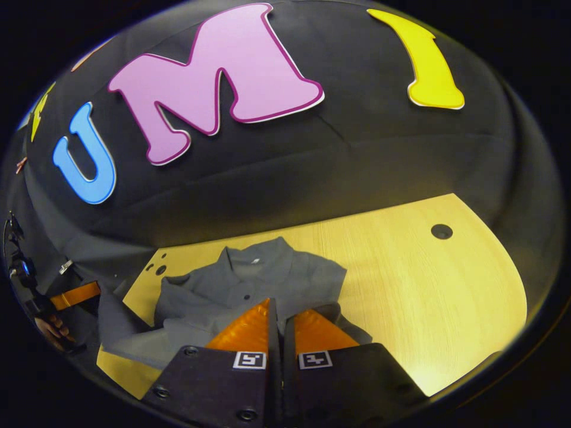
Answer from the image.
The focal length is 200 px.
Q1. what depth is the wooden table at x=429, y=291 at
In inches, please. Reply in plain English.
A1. 8.9 in or so.

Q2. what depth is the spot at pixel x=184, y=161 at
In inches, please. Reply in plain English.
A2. 12.7 in or so.

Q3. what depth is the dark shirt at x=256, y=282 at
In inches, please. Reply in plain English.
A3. 15.1 in or so.

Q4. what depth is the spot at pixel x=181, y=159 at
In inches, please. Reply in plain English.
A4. 12.5 in or so.

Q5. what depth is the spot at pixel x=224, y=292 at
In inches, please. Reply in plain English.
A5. 15.0 in or so.

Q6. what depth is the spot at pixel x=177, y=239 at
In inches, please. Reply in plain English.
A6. 22.8 in or so.

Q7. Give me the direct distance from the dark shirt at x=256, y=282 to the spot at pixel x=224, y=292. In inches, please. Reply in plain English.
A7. My estimate is 3.2 in.

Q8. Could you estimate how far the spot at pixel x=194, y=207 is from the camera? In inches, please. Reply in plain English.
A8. Somewhere near 17.0 in.

